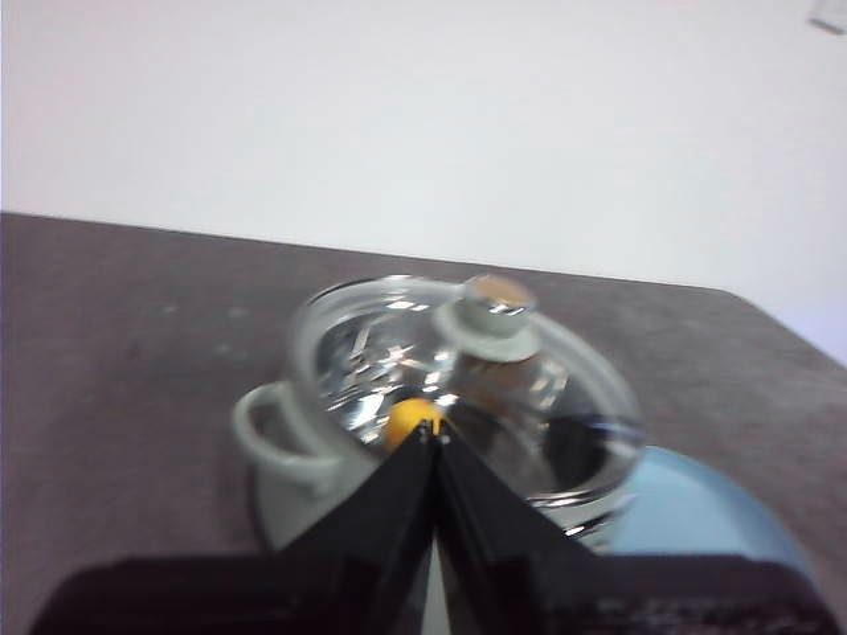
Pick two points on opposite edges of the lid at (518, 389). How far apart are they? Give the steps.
Physical size ≈ 23.5 cm
Edge pixels: (296, 322), (642, 427)
Apparent size = √((642 − 296)² + (427 − 322)²) = 362 px
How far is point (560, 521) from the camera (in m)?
0.32
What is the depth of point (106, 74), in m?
0.66
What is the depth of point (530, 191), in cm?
92.8
